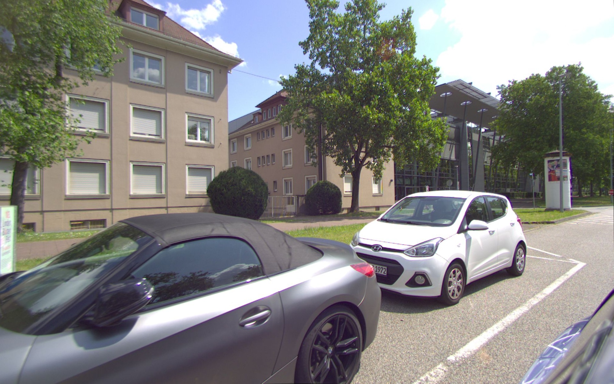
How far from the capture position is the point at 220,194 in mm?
19906

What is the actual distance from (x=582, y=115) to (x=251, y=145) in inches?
1643

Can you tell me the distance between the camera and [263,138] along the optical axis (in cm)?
3795

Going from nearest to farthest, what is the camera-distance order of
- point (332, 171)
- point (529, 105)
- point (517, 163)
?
point (332, 171) < point (529, 105) < point (517, 163)

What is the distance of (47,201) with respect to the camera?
57.4ft

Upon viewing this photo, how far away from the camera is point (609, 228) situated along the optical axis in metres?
12.3

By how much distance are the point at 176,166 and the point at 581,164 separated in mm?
46673

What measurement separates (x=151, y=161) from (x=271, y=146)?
664 inches

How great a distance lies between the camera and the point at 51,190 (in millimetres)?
17597

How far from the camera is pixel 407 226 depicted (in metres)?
4.67

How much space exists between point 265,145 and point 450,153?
48.4 m

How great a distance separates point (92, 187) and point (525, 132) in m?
53.1

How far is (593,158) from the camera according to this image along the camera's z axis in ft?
125

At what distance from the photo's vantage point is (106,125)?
19473 millimetres

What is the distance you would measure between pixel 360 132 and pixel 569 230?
10889 mm

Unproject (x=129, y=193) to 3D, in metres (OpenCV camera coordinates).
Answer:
(-11.02, 0.33, 20.13)

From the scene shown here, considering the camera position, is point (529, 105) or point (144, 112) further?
point (529, 105)

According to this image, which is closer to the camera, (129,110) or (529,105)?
(129,110)

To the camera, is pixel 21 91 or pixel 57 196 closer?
pixel 21 91

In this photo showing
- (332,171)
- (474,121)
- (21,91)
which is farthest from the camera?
(474,121)

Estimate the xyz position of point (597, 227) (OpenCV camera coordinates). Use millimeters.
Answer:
(11848, 1496, 12746)

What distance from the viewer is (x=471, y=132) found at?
73324 mm

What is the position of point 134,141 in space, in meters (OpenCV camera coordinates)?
(-10.83, -2.90, 20.45)
